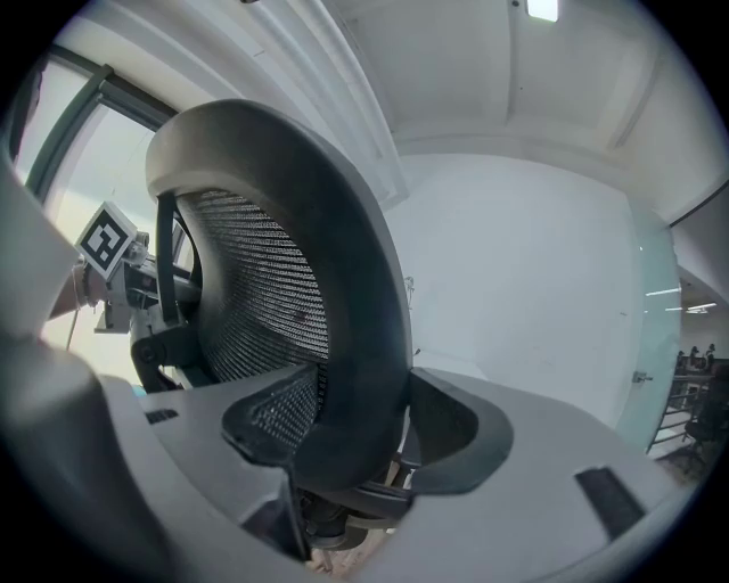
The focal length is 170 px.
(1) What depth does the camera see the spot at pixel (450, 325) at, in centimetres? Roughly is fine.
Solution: 100 cm
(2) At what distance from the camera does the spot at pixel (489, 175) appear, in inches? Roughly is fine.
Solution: 40 in
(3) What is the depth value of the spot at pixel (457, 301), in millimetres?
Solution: 1006 mm
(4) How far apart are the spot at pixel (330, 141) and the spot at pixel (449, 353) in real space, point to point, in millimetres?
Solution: 1507 mm
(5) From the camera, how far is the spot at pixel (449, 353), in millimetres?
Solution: 968 mm
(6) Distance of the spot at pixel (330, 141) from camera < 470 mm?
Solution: no
